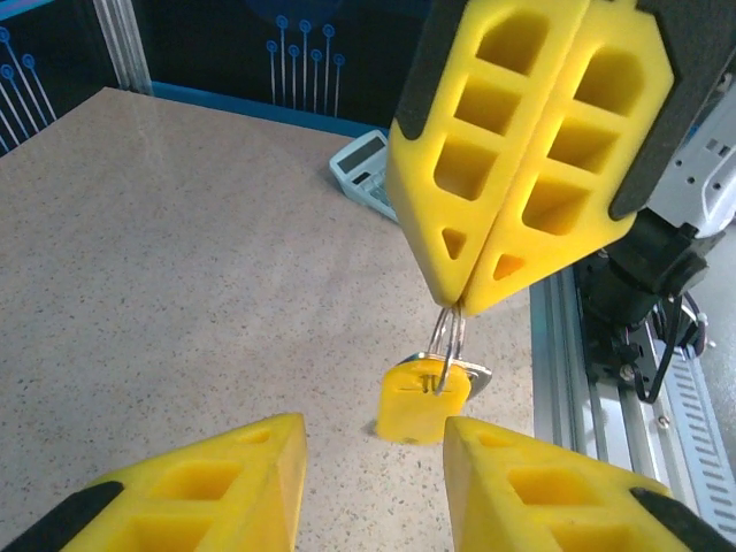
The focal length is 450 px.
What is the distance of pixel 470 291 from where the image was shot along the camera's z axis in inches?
3.55

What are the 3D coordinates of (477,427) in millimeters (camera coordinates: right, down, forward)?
(20, 28, 83)

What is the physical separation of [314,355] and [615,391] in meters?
0.296

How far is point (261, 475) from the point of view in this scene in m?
0.066

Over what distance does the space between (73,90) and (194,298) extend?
0.463 m

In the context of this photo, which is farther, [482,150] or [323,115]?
[323,115]

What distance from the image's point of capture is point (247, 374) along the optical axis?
1.344 feet

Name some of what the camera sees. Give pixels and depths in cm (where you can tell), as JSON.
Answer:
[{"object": "yellow-orange tag", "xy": [420, 403], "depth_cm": 11.0}, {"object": "key", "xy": [477, 373]}]

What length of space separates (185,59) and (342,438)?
686 millimetres

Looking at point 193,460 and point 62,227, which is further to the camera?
point 62,227

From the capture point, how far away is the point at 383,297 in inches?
19.19

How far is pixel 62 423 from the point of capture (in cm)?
36.2

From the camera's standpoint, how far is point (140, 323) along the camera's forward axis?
0.435 m

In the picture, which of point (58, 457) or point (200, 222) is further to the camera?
point (200, 222)

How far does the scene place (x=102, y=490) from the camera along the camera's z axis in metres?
0.062

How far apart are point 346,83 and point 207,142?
237 millimetres

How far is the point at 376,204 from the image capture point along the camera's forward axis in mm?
572

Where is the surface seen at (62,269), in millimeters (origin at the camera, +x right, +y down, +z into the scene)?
(-324, -6, 470)
